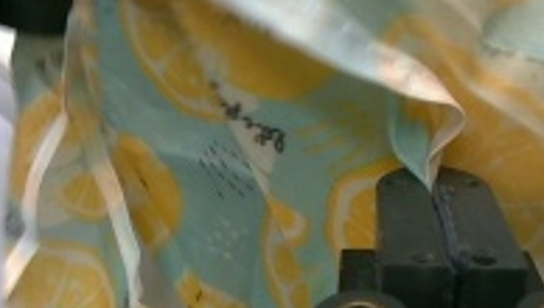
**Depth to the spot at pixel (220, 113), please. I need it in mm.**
147 millimetres.

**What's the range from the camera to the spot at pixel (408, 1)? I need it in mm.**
96 millimetres.

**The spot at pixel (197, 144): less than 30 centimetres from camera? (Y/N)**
Y.

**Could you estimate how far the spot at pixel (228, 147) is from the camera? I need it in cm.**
15.1 centimetres.

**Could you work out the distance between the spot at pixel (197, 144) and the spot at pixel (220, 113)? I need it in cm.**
1.6 centimetres.

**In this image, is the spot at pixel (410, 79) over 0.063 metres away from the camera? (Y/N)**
Y.

